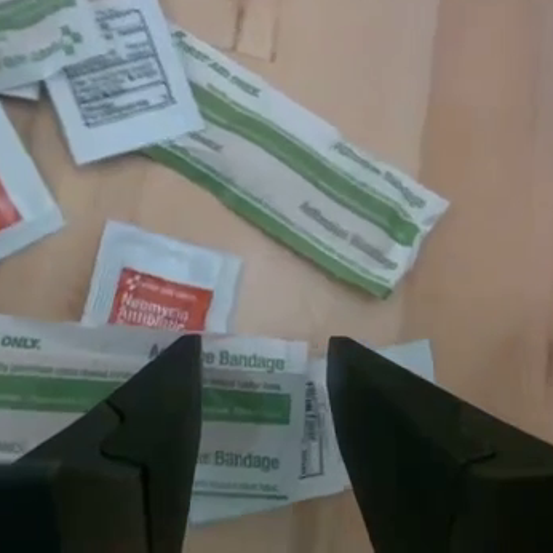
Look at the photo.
Scanning the image from left to right, is the long green-striped strip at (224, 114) passed before the green-striped packet at (331, 202)?
=> yes
Sweeping upward from the bottom border of the picture, would the long green-striped strip be reached after the green-striped packet at (331, 202)?
=> yes
With x increasing toward the image's left edge, which of the long green-striped strip or the green-striped packet at (331, 202) has the smaller x?
=> the green-striped packet
